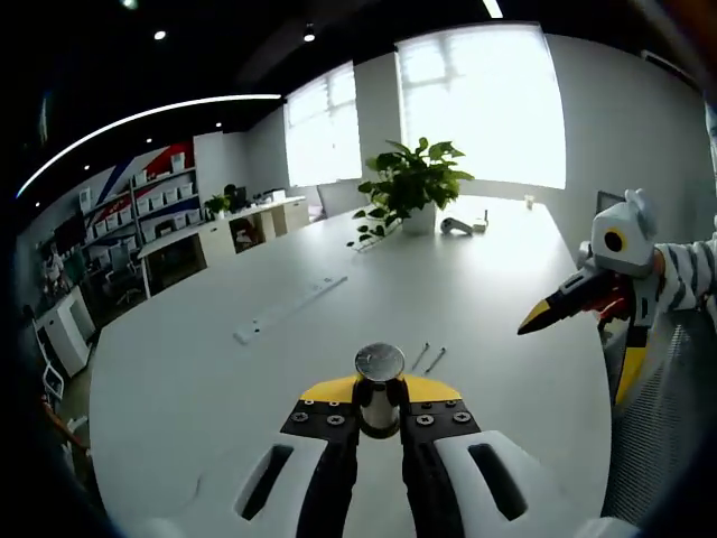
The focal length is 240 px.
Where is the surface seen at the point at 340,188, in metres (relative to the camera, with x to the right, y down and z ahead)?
(-0.261, -0.633, 1.676)

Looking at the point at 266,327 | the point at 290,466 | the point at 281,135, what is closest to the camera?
the point at 290,466

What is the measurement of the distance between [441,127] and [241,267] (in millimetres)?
2395

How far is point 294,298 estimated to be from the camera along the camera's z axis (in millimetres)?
506

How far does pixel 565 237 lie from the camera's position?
69.47 inches

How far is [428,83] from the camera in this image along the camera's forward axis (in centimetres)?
195.8

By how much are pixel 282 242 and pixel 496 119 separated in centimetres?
228.1

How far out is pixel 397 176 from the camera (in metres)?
0.776

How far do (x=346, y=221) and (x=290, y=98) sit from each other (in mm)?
3804

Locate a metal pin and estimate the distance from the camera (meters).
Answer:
(379, 376), 0.086 meters

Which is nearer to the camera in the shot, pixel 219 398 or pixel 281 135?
pixel 219 398

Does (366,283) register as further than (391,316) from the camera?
Yes

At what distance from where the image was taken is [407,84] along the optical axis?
2.094 m

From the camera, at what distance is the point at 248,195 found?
477.6cm

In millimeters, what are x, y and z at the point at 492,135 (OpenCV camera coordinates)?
(1172, -1389, 1867)

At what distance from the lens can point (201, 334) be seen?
1.277 feet

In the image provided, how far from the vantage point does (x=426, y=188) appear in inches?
29.51

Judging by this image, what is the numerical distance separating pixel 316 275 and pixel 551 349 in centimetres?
55.1
